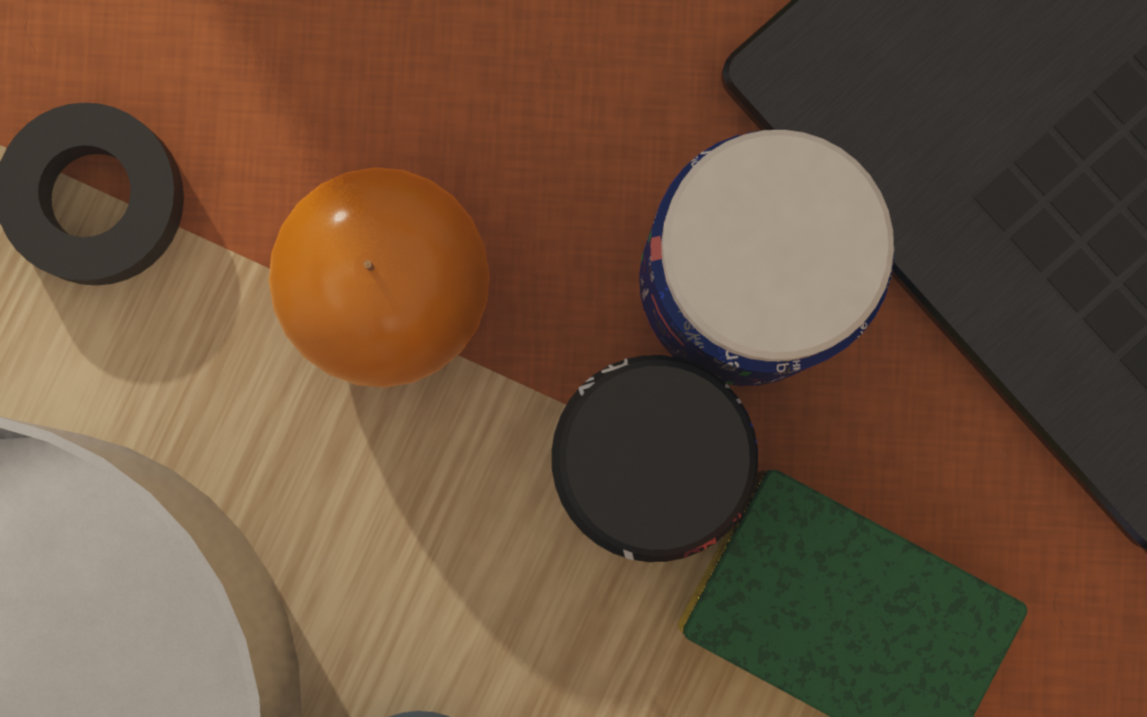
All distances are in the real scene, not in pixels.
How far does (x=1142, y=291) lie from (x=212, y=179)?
1.084 ft

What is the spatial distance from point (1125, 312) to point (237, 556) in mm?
317

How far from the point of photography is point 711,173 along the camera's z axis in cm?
61.2

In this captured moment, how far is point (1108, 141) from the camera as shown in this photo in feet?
2.362

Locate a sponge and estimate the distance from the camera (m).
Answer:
(848, 610), 0.685 m

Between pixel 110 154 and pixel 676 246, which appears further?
pixel 110 154

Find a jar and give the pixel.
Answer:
[654, 458]

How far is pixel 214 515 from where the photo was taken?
0.692 meters

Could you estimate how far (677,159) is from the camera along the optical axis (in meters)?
0.731

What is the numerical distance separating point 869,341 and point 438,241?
164 mm

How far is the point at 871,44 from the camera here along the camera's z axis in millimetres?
721

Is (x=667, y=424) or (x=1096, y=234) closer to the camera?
(x=667, y=424)

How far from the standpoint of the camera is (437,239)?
0.665m

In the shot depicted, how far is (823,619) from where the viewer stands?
68.5 centimetres

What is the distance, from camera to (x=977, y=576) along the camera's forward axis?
722 millimetres

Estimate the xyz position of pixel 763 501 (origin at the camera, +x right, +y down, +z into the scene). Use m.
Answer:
(0.064, 0.048, 0.687)

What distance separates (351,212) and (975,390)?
0.758 feet

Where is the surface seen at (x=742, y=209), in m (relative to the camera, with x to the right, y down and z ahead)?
(0.050, -0.045, 0.611)
